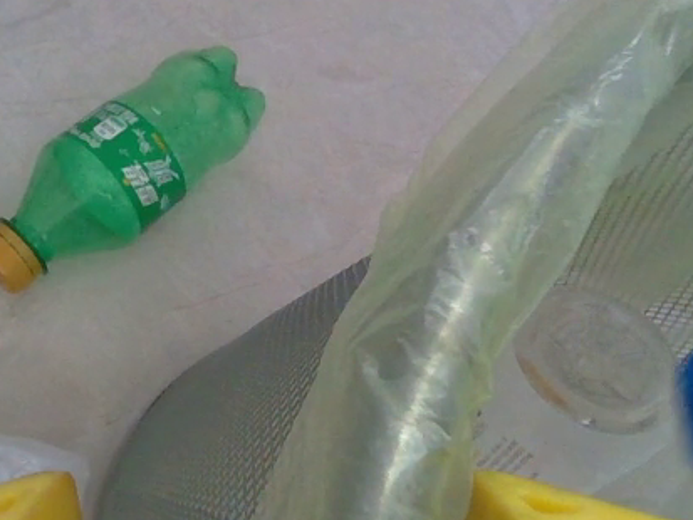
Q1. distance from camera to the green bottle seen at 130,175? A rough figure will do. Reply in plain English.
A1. I'd estimate 29 centimeters.

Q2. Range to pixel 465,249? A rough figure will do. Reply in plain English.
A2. Looks like 8 centimeters.

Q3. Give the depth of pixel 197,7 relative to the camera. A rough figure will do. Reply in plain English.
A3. Roughly 40 centimeters.

